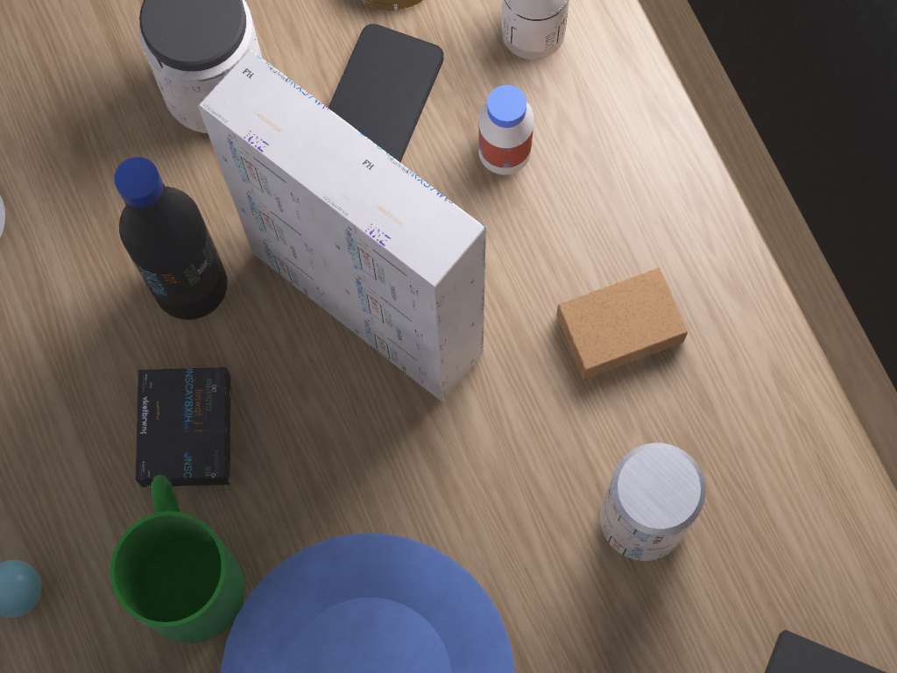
real distance the can near column 652, row 501 to the ball near column 18, row 588 (meters):
0.47
the box near column 621, row 323 distance from lens (meters):
1.34
the bottle near column 505, row 131 observed depth (meters):
1.34
viewer distance to the surface at column 16, row 612 (meters):
1.29
the can near column 652, row 501 depth from viewpoint (meters):
1.21
